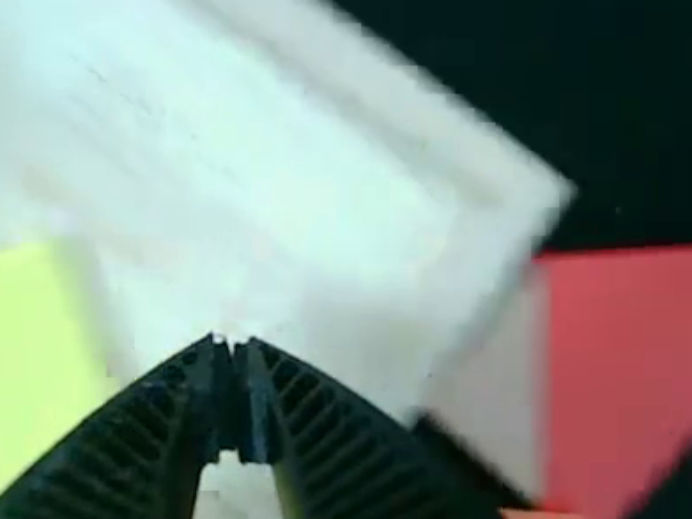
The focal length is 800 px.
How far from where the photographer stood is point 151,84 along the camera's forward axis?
14.2cm

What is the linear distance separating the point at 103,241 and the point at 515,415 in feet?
0.284

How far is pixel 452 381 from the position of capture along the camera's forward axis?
160 millimetres

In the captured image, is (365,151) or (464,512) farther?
(365,151)

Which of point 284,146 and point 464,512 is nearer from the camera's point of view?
point 464,512

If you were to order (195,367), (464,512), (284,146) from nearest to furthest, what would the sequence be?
1. (464,512)
2. (195,367)
3. (284,146)

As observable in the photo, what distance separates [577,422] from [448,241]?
44 millimetres

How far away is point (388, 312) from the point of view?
15.6 centimetres

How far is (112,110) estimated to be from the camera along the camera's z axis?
0.141 m

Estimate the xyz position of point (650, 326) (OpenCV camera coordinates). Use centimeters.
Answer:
(5.8, 1.3, 15.9)

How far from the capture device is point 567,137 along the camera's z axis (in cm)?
16.1

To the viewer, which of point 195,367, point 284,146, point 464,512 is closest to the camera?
point 464,512

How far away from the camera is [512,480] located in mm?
164

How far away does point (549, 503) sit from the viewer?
16.4 centimetres

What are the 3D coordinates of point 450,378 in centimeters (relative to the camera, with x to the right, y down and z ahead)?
(2.0, 2.3, 16.0)

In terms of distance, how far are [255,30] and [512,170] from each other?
0.056 metres

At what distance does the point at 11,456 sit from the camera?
144 millimetres

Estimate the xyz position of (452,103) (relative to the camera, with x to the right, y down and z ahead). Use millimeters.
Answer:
(20, -29, 153)

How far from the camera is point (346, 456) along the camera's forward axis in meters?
0.102

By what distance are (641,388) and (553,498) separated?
28 mm

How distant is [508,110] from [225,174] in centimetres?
5.6

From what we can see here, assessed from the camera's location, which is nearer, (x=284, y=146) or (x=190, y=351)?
(x=190, y=351)

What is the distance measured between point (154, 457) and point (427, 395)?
7.1cm
